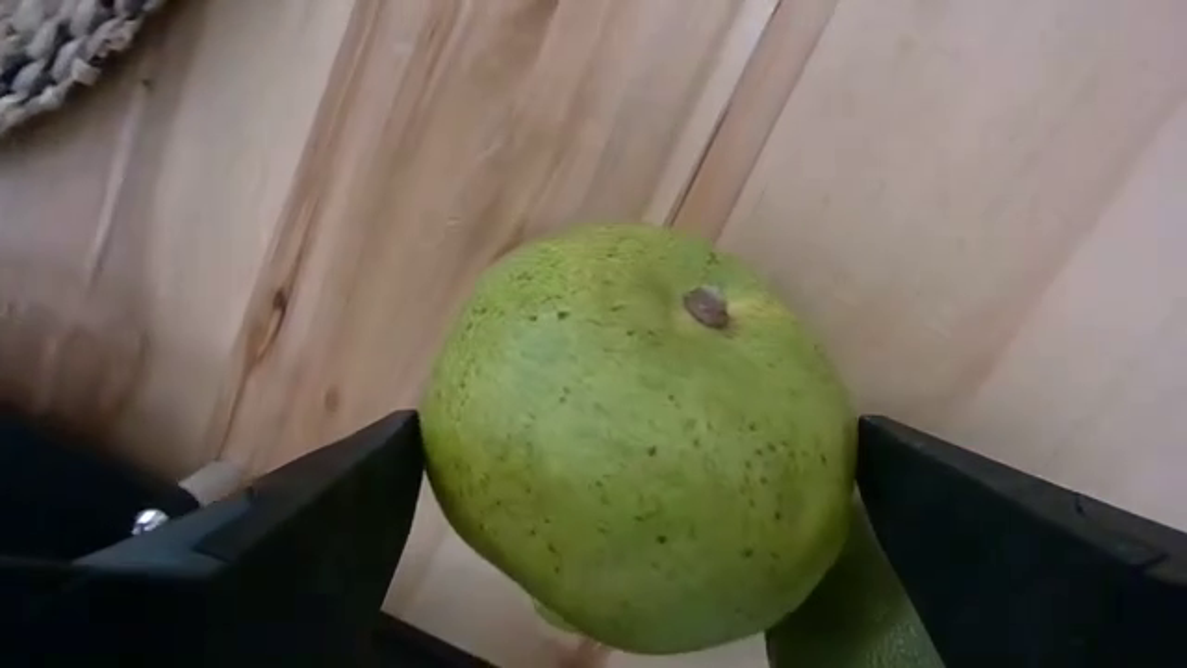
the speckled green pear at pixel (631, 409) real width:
6.9 cm
